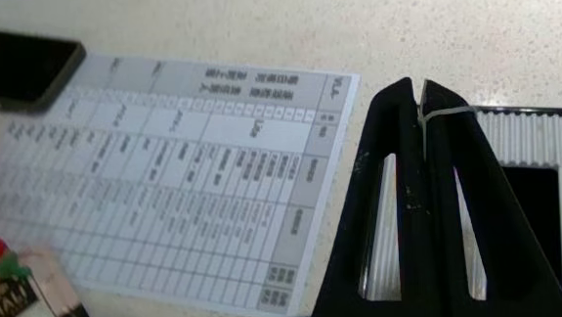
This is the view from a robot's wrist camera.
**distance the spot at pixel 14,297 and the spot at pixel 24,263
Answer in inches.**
1.0 inches

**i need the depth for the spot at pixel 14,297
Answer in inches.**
18.6 inches

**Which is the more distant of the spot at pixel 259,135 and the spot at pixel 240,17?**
the spot at pixel 240,17

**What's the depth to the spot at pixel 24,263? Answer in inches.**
19.1 inches

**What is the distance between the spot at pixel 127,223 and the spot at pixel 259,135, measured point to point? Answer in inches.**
4.7 inches

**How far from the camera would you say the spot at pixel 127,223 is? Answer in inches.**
19.7 inches

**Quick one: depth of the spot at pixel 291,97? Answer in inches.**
20.9 inches

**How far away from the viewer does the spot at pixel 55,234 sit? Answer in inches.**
20.0 inches

